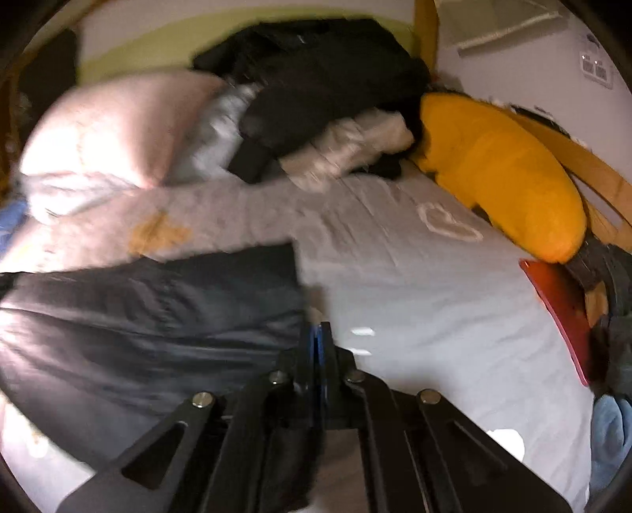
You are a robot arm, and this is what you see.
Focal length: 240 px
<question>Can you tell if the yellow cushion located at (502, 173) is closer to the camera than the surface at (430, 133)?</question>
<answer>Yes.</answer>
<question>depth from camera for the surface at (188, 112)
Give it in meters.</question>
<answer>0.468 meters.</answer>
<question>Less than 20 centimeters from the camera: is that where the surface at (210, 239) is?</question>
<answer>No.</answer>
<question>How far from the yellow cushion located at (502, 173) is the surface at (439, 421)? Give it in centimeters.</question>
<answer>47.8 centimeters.</answer>
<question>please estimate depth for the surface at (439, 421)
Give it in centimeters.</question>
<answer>5.2 centimeters.</answer>
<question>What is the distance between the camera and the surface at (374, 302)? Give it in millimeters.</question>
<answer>252 millimeters.</answer>
